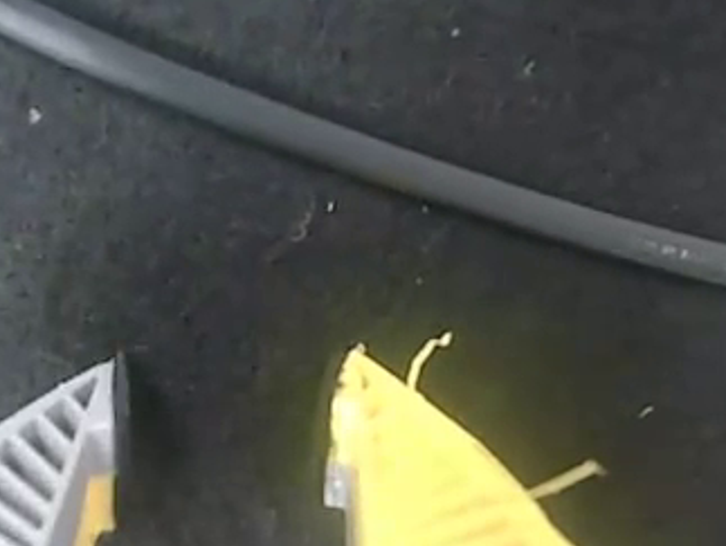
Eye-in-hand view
Out of point <50, 432> and point <383, 237>, the one further from the camera is point <383, 237>.
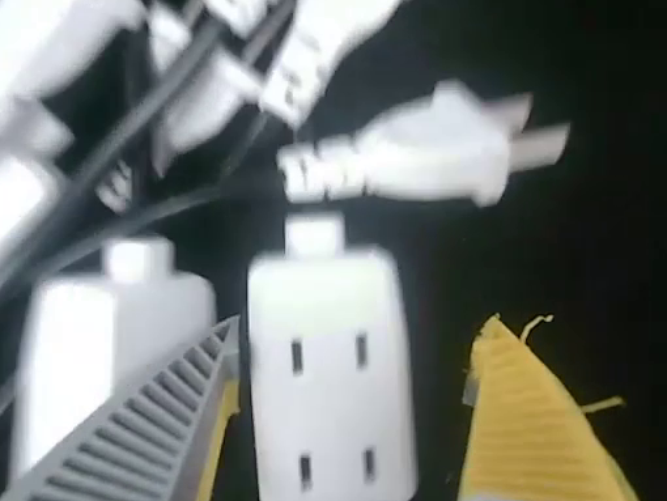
Out of the loose plug at <417, 155> and point <595, 370>, the one further from the camera is point <595, 370>.
